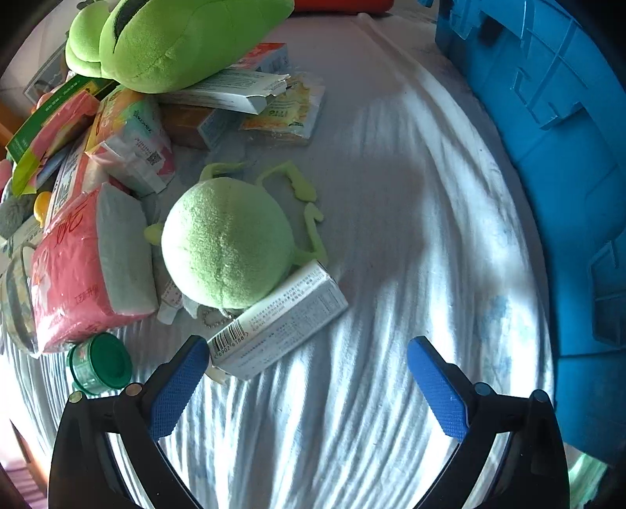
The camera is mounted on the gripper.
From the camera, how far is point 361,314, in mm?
About 169 mm.

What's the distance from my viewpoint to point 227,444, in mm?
About 126 mm.

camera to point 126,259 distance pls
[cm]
About 12.9 cm.

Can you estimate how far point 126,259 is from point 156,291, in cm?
About 3.6 cm.

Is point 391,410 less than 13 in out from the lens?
Yes.

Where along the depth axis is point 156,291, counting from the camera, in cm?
About 15.3 cm.

